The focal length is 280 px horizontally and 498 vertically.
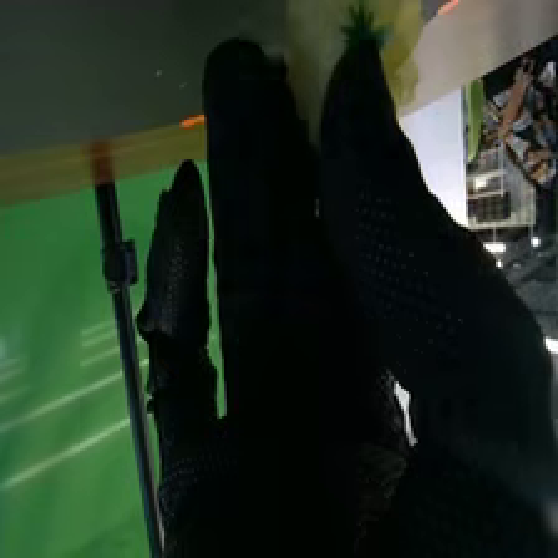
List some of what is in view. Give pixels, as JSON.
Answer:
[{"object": "pale yellow flower", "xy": [399, 56]}]

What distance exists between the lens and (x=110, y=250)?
332 mm
